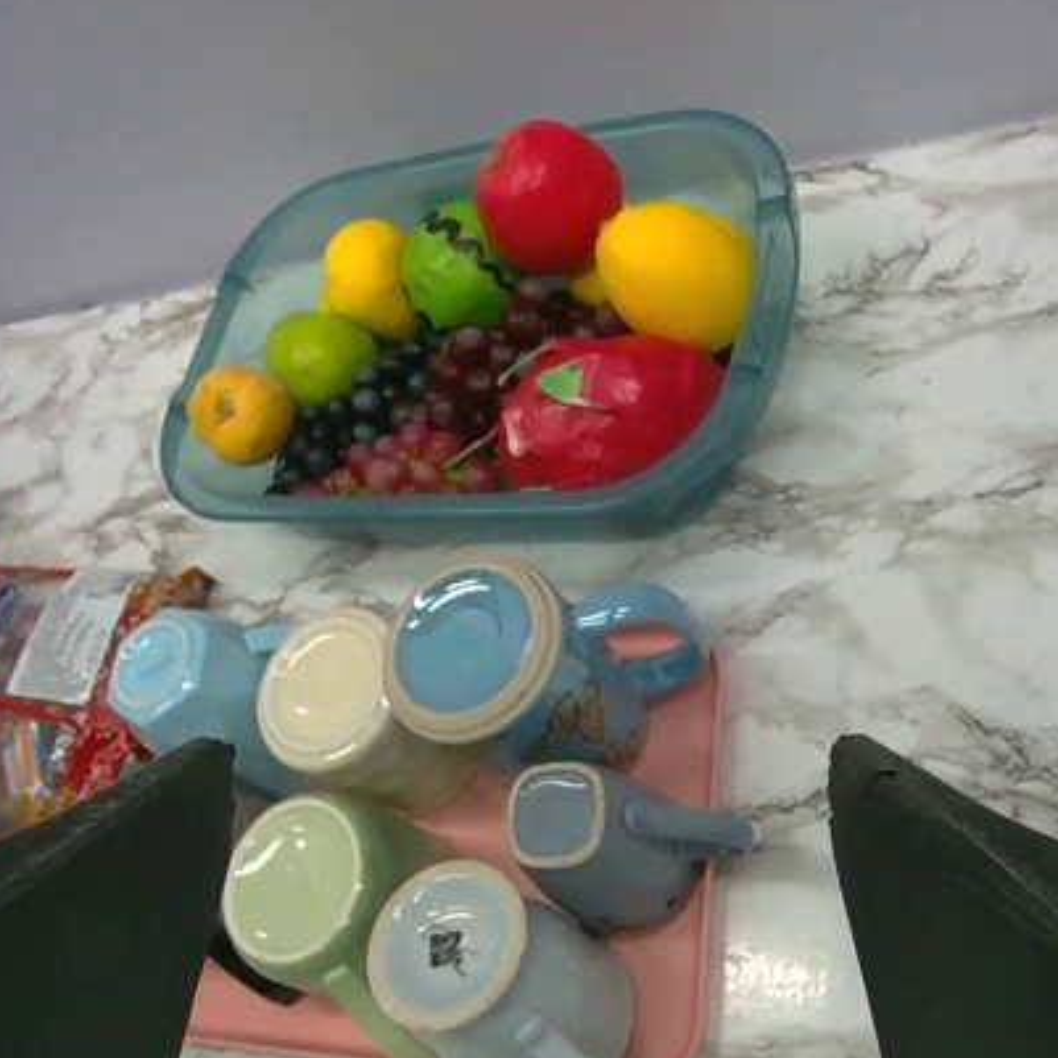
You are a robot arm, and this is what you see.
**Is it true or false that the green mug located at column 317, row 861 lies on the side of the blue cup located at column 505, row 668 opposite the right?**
true

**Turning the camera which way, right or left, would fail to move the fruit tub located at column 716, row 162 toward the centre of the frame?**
left

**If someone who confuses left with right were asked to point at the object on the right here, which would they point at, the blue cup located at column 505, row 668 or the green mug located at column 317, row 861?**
the green mug

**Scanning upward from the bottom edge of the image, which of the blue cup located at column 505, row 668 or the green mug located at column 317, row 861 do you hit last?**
the blue cup

